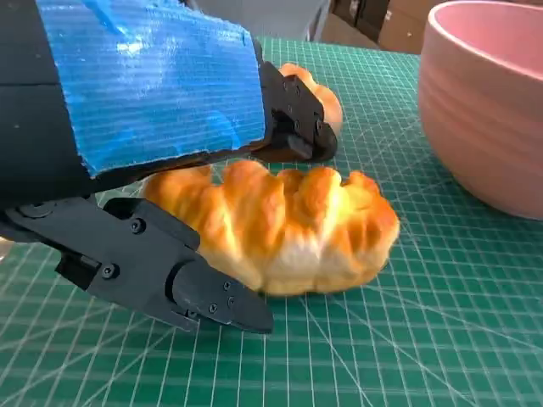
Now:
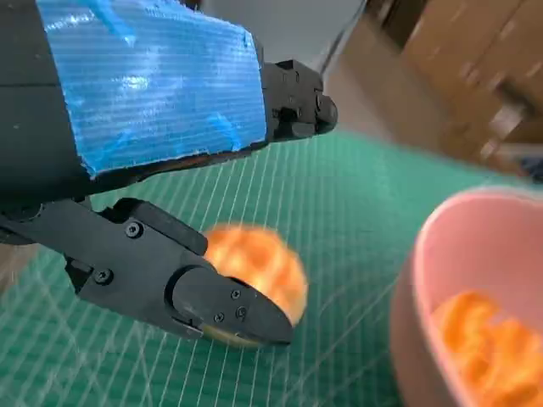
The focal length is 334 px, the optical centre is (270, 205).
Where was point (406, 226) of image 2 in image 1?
[415, 88]
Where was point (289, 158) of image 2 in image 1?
[299, 54]
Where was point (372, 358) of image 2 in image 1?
[409, 158]
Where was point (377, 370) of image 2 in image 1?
[415, 164]
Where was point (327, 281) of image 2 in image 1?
[355, 118]
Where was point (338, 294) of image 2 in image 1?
[367, 125]
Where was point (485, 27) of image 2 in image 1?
out of view
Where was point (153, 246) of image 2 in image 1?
on the gripper
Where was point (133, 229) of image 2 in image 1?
on the gripper
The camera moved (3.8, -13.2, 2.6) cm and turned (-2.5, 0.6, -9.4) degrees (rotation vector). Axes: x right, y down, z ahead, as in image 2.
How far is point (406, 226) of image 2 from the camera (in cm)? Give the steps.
In image 1: (415, 88)
Lens distortion: small
Corrected for the turn = (415, 88) rotated by (2.5, -0.6, 9.4) degrees = (431, 97)
Disparity in y = 97 - 226 = -129 px
Pixels from centre = 97 - 205 = -108 px
Depth = (focal length * move down - pixels from centre * move ahead) / disparity = (334 * (-13.2) - (-108) * 2.6) / (-129) = (-4408.8 - (-280.8)) / (-129) = -4128 / (-129) = 32.0 cm
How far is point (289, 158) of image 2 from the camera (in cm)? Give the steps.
In image 1: (299, 54)
Lens distortion: small
Corrected for the turn = (299, 54) rotated by (2.5, -0.6, 9.4) degrees = (322, 43)
Disparity in y = 43 - 158 = -115 px
Pixels from centre = 43 - 205 = -162 px
Depth = (focal length * move down - pixels from centre * move ahead) / disparity = (334 * (-13.2) - (-162) * 2.6) / (-115) = (-4408.8 - (-421.2)) / (-115) = -3987.6 / (-115) = 34.7 cm
